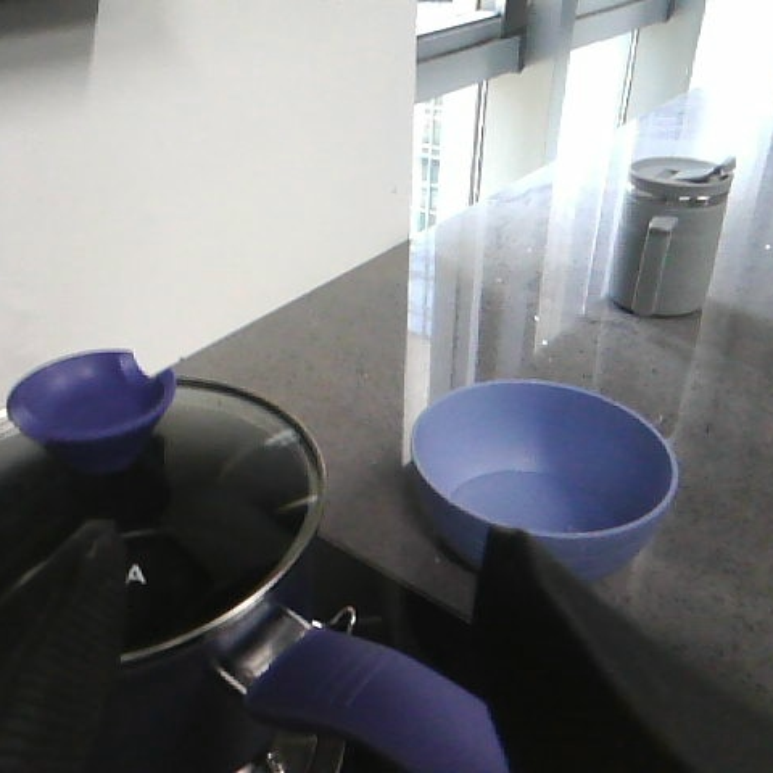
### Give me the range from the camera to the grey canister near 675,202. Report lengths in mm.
680 millimetres

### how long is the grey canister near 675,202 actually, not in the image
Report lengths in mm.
142 millimetres

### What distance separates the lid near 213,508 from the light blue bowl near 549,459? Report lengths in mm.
305 millimetres

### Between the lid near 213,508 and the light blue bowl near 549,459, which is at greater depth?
The light blue bowl

